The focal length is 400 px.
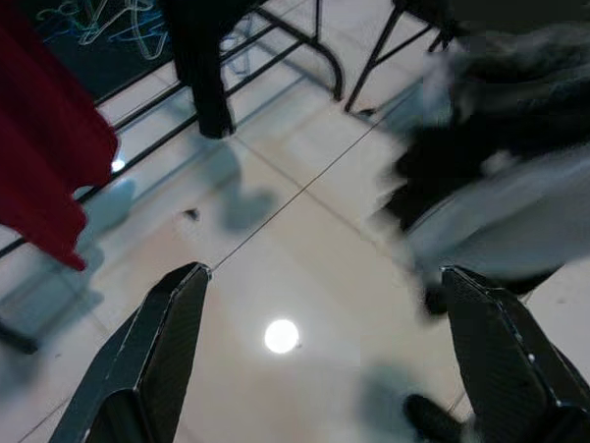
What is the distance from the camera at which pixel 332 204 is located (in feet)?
3.120

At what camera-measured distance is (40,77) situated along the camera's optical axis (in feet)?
1.966

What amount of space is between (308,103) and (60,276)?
2.481 feet

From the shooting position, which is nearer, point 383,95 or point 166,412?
point 166,412

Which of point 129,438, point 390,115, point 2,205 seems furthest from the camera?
point 390,115

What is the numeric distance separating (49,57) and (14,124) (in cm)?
11.9

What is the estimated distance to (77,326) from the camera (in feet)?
2.682

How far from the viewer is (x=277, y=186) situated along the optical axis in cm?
97.2

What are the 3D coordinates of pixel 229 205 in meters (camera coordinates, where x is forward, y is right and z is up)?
(0.946, -0.156, 0.038)

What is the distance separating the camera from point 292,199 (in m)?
0.955

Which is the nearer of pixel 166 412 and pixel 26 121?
pixel 166 412

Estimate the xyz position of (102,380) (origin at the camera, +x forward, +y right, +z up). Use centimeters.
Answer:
(6.7, -3.3, -2.7)

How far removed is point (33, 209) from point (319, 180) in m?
0.600

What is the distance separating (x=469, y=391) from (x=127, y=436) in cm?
7.4

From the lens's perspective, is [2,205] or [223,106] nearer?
[2,205]

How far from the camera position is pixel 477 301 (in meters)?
0.089

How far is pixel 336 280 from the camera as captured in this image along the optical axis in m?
0.857

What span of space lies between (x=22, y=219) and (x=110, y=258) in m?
0.295

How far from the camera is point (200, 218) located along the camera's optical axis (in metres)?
0.930

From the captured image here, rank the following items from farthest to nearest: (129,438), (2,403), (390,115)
1. (390,115)
2. (2,403)
3. (129,438)

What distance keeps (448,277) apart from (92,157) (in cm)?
76.5

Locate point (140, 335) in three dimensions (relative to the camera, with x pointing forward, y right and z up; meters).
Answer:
(0.075, -0.029, -0.022)

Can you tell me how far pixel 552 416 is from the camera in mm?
63
